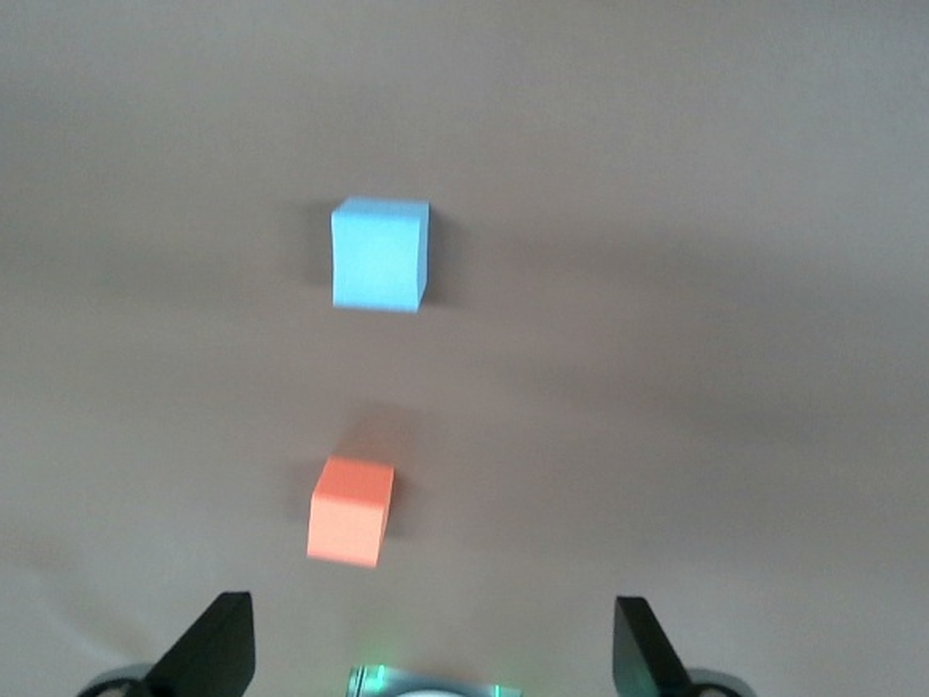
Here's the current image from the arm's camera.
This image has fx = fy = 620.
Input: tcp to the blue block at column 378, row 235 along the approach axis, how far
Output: 10.2 inches
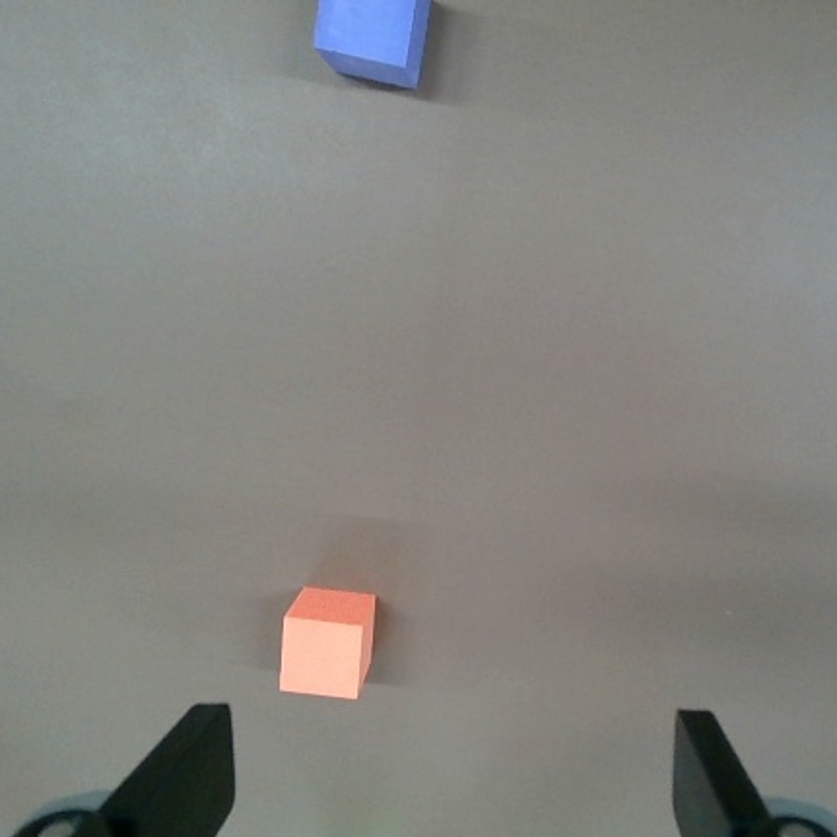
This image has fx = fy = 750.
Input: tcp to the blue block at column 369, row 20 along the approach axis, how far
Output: 13.2 inches
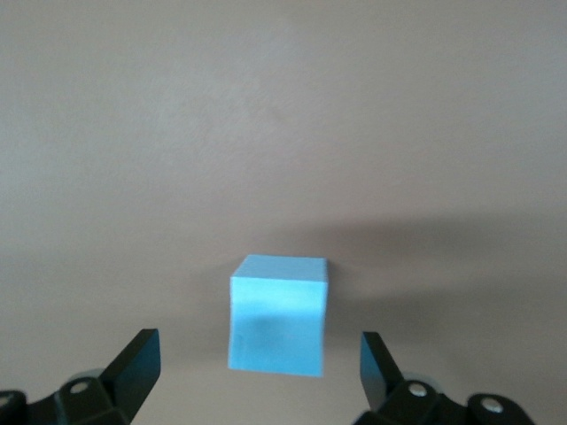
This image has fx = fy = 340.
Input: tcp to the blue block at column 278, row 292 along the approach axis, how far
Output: 1.5 inches
